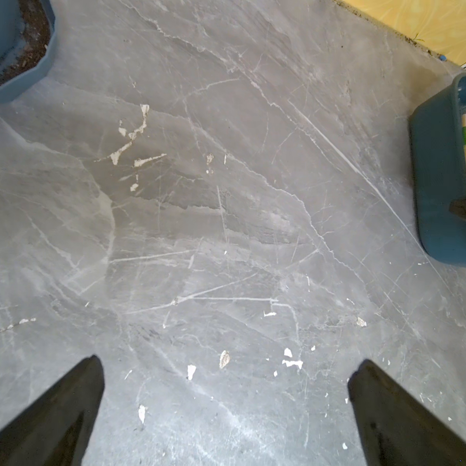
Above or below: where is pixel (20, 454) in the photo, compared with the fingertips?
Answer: Below.
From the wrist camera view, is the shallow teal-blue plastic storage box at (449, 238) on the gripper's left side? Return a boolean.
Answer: False
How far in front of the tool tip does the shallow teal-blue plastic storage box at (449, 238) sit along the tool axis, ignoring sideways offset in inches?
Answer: About 8.4 inches.
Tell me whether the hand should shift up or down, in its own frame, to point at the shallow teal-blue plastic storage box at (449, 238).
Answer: Down.
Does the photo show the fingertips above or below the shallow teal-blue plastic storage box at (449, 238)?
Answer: Below.
